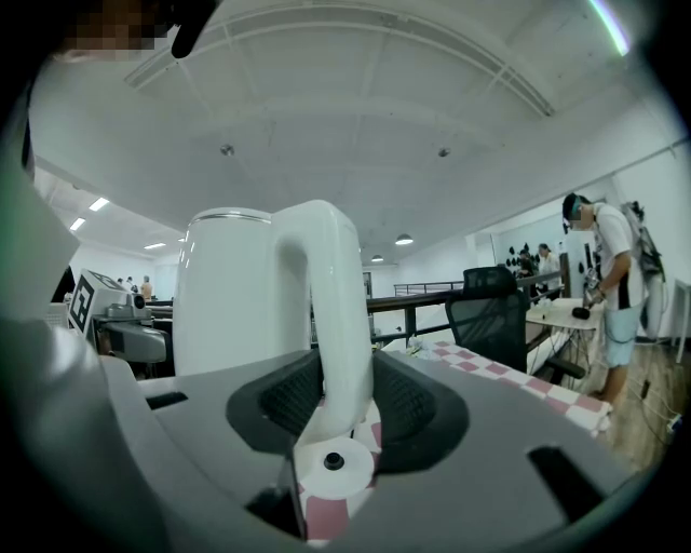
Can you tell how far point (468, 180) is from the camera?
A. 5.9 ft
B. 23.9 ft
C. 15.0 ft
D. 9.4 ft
D
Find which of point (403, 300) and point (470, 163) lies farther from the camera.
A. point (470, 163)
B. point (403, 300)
A
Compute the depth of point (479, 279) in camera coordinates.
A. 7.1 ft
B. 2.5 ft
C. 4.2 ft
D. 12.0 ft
B
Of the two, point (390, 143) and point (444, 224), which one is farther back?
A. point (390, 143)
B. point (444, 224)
B
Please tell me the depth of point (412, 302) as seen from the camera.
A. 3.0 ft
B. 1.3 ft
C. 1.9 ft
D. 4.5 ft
A
